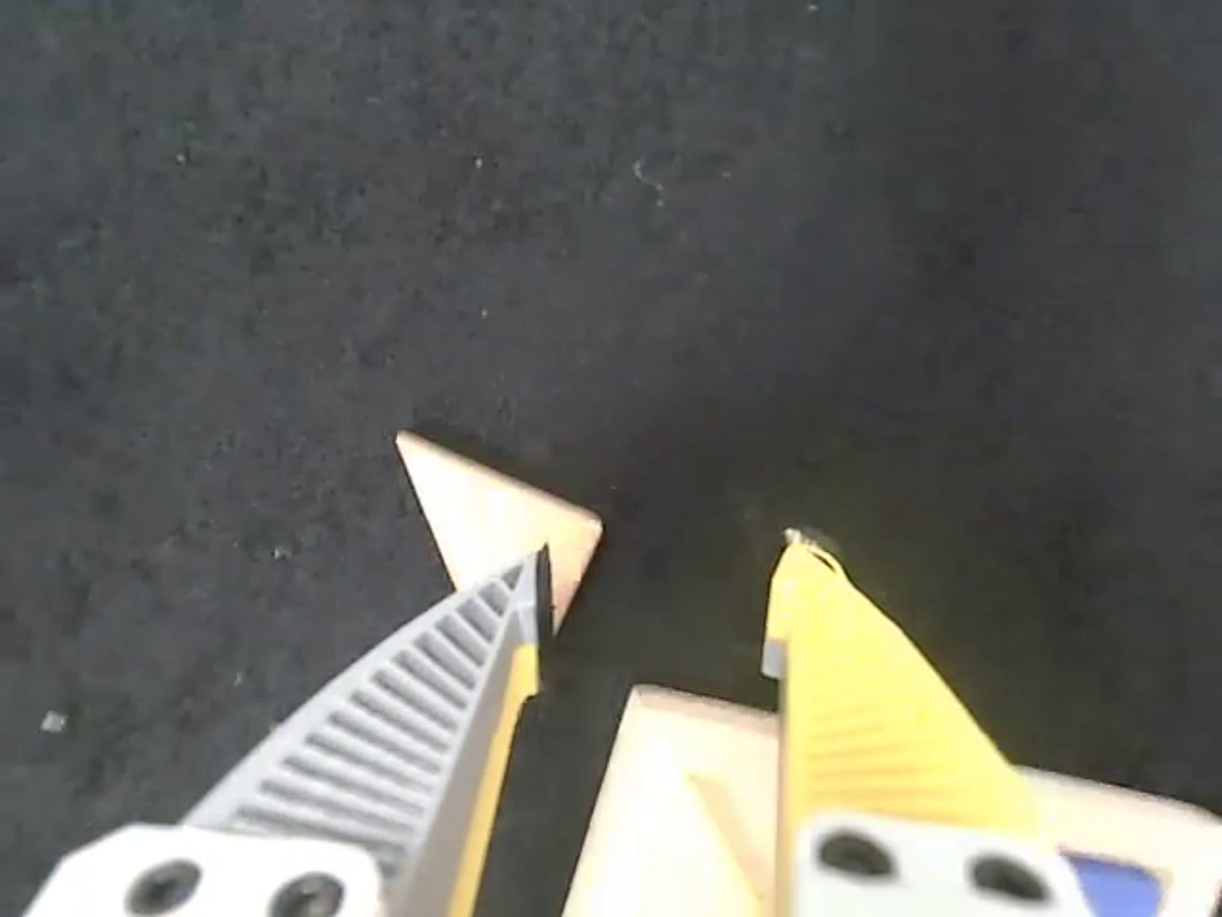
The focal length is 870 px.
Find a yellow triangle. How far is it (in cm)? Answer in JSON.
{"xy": [485, 516], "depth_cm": 13.4}
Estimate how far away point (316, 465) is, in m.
0.131
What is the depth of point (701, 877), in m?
0.141
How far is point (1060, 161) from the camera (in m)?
0.133
